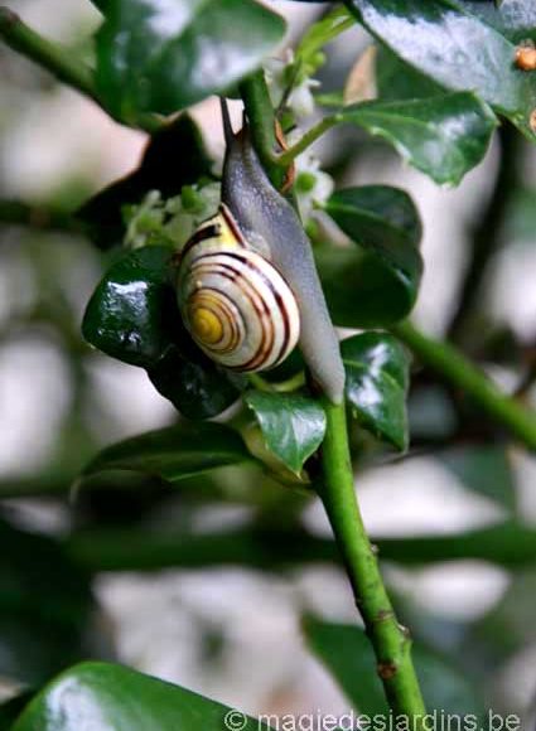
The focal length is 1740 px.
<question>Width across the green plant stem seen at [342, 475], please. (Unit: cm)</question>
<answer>Maybe 0.4 cm.</answer>
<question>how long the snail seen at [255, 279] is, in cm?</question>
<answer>I'd say 4.5 cm.</answer>
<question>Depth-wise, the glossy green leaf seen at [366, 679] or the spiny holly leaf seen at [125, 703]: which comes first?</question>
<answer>The spiny holly leaf sits closer.</answer>
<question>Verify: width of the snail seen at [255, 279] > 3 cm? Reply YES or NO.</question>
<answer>NO</answer>
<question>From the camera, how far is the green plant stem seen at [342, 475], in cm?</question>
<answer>It's about 24.1 cm away.</answer>
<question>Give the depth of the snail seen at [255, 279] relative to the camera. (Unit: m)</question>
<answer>The snail seen at [255, 279] sits about 0.246 m away.</answer>
